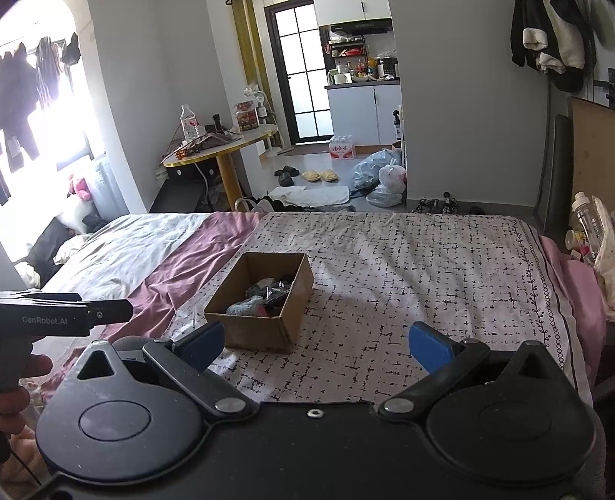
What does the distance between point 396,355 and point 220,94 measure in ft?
6.065

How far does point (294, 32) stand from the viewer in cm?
255.3

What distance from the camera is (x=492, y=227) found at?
67.5 centimetres

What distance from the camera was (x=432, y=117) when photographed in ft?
4.495

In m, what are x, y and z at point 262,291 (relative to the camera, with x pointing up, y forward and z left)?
(-0.078, 0.588, 0.112)

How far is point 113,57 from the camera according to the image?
1099mm

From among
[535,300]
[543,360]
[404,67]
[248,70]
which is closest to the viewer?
[543,360]

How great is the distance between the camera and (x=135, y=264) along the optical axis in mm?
872

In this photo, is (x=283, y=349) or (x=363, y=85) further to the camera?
(x=363, y=85)

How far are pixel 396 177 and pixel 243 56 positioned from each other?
98.99 inches

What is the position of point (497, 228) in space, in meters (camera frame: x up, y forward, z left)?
(0.070, 0.670, -0.496)

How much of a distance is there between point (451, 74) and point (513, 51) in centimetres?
39.5

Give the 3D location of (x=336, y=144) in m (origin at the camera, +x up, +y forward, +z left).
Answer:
(1.061, 2.632, -0.199)

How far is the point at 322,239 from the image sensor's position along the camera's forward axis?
788 millimetres

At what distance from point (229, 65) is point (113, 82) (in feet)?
2.647

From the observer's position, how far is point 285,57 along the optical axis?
277.2 cm

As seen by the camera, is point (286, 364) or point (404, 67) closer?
point (286, 364)

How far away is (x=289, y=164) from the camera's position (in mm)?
2827

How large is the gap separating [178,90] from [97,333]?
5.731 ft

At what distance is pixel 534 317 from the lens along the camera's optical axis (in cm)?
42.6

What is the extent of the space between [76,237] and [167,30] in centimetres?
172.6

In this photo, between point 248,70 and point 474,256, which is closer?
point 474,256

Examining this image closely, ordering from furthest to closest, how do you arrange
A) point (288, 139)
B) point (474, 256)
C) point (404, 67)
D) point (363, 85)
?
point (288, 139) → point (363, 85) → point (404, 67) → point (474, 256)
